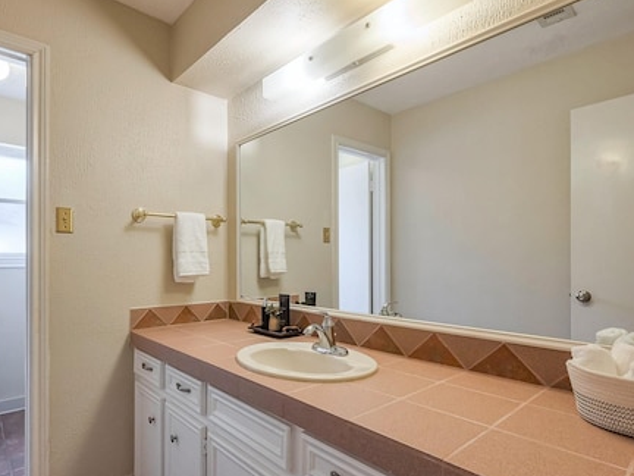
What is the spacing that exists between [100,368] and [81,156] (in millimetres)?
931

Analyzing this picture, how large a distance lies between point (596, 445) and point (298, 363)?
86 centimetres

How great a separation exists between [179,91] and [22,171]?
5.48 ft

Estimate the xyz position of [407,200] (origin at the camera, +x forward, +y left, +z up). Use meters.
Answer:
(1.39, -0.30, 0.13)

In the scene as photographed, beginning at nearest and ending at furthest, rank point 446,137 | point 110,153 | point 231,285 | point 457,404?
point 457,404
point 446,137
point 110,153
point 231,285

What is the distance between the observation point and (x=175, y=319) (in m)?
1.77

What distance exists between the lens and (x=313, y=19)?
146 centimetres

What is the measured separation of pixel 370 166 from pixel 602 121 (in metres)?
0.68

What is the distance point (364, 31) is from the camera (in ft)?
4.60

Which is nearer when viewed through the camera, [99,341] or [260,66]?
[99,341]

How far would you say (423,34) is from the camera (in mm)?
1325

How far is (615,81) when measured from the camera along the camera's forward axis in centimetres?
101

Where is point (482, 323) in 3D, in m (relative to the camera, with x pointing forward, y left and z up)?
(1.16, -0.47, -0.25)

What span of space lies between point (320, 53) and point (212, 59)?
0.51 metres

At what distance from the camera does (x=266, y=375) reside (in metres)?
1.01

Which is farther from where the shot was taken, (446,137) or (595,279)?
(446,137)

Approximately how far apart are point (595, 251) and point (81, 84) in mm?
1902

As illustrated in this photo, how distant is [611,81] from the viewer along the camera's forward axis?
3.33ft

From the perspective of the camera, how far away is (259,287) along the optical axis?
1.92m

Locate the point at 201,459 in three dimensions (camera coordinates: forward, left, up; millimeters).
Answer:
(1150, 384, -727)

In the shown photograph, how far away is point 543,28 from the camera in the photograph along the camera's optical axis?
3.65 ft

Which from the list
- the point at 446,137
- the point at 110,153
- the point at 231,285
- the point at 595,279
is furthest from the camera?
the point at 231,285

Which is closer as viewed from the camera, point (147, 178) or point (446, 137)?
point (446, 137)
